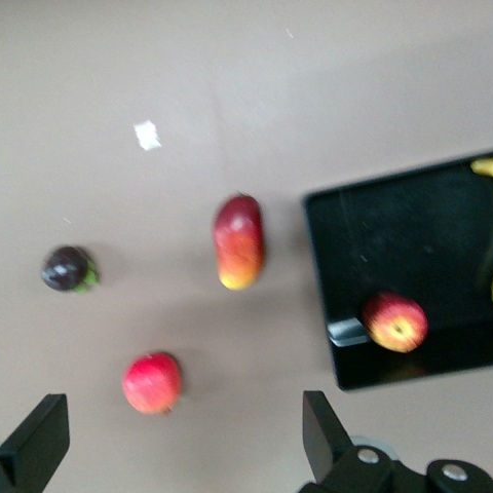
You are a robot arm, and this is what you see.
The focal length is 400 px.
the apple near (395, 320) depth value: 47.6 cm
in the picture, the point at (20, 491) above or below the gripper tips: below
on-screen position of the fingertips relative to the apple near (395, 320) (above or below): below
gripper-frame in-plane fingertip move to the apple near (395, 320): right: 23.0 cm, down: 4.9 cm
